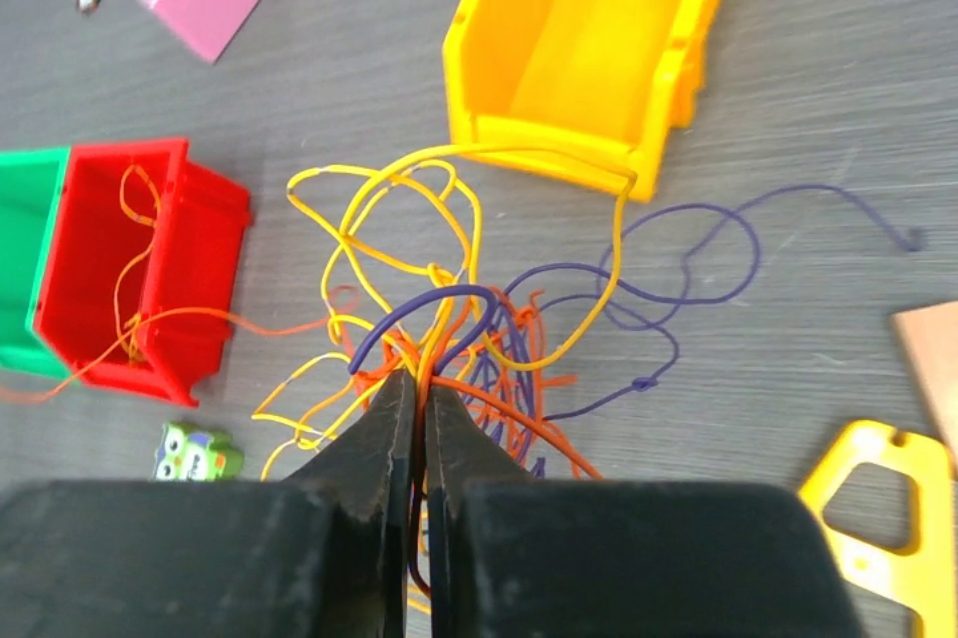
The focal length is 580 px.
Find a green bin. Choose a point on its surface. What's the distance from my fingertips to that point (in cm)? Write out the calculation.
Where the fingertips would meet: at (419, 386), depth: about 14.9 cm
Green bin: at (15, 202), depth: about 49.8 cm
Forward = object depth - fingertip depth = 49.8 - 14.9 = 34.9 cm
Right of the fingertips: about -36.1 cm
Down from the fingertips: about -12.0 cm
Distance = sqrt(forward^2 + right^2 + down^2) = sqrt(34.9^2 + (-36.1)^2 + (-12.0)^2) = 51.6 cm
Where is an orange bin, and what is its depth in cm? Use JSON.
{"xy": [571, 72], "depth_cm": 35.1}
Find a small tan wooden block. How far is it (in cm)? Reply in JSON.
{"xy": [940, 331], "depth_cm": 24.8}
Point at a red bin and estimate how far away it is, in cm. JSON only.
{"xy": [182, 275], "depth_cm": 39.1}
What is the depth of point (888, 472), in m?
0.258
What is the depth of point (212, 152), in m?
0.479
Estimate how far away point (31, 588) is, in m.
0.031
